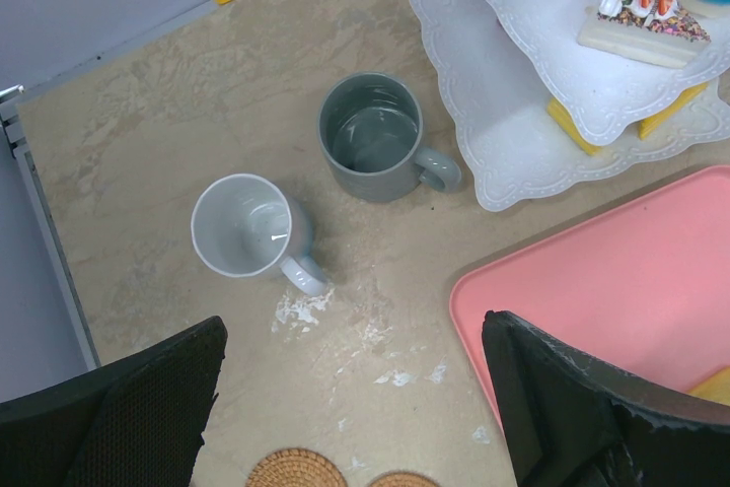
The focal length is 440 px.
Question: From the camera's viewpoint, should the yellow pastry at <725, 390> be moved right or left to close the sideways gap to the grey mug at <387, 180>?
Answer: left

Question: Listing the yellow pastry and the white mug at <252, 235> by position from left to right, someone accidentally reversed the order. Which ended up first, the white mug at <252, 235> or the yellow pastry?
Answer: the yellow pastry

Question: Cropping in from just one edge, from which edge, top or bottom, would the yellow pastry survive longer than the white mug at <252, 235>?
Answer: top

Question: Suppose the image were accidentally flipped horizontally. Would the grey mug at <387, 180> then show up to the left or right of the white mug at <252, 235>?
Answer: left

